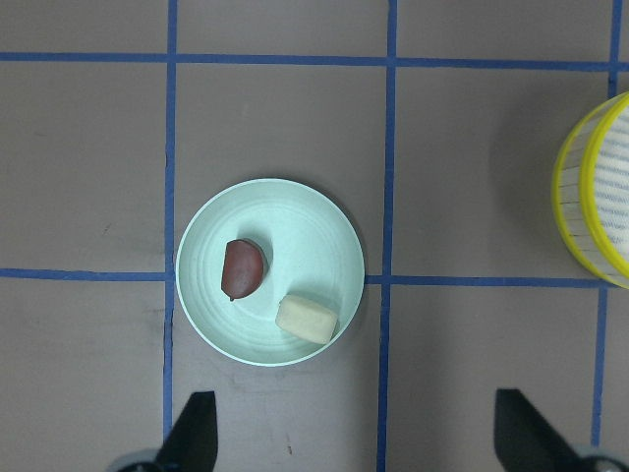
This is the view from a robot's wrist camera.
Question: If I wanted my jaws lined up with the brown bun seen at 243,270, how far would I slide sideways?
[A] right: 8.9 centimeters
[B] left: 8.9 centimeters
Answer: [B] left: 8.9 centimeters

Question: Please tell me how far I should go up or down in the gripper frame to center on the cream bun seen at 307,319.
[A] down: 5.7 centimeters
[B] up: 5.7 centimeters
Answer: [A] down: 5.7 centimeters

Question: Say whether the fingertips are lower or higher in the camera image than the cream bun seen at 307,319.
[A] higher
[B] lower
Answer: [B] lower

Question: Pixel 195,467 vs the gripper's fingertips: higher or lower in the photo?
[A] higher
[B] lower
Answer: [B] lower

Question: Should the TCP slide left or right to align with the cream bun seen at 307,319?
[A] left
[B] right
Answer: [A] left

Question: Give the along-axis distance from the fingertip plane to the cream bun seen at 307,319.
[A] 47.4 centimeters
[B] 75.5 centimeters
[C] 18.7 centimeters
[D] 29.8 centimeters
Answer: [D] 29.8 centimeters

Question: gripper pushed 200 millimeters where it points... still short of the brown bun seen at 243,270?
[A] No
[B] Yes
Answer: [B] Yes

